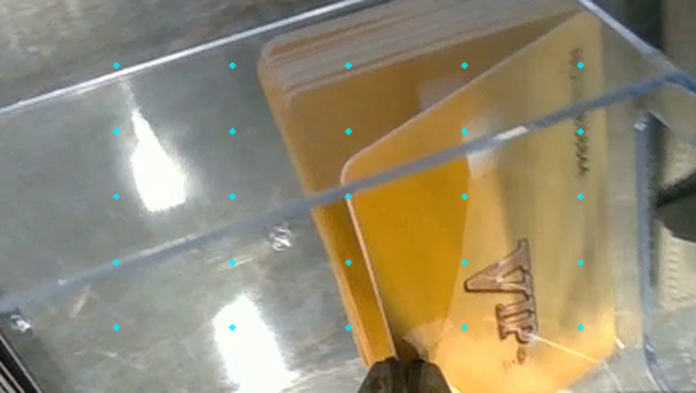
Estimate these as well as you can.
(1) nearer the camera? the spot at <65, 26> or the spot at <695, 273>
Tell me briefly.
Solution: The spot at <65, 26>, by the look of it.
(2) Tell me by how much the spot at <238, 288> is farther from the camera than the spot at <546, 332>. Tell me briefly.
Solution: 40 mm farther.
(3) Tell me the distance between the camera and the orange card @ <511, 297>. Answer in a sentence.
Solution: Its depth is about 143 mm.
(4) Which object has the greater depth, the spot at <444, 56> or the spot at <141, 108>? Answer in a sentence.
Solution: It would be the spot at <141, 108>.
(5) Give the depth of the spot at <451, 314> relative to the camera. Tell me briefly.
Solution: Approximately 139 mm.
